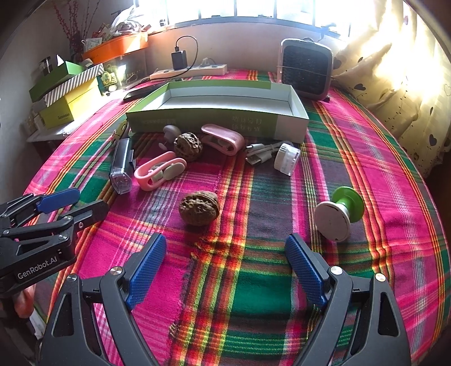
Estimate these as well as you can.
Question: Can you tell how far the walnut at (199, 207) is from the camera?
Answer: Its depth is about 11.7 cm.

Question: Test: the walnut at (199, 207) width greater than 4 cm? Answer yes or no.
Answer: no

